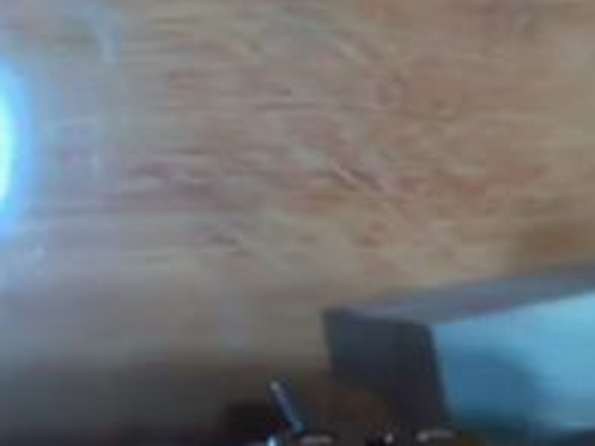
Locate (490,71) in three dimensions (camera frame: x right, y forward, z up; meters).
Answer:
(0.040, 0.293, 0.032)

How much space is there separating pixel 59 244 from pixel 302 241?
0.049 meters

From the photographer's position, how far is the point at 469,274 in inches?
11.42

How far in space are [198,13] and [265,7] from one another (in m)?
0.014

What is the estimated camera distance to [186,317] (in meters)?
0.276

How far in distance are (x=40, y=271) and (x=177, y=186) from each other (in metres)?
0.032

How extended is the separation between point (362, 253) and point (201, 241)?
0.108ft

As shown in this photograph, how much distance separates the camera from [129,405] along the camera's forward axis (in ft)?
0.893

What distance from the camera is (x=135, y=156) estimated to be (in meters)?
0.274

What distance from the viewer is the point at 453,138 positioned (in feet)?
0.953

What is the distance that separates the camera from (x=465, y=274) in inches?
11.41

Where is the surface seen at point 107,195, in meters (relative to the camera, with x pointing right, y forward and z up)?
(-0.038, 0.273, 0.005)

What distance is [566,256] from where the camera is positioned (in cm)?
29.5

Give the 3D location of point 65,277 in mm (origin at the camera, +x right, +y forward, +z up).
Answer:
(-46, 270, -11)

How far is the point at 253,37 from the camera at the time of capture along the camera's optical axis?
0.281 metres

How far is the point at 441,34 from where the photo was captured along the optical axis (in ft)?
0.955
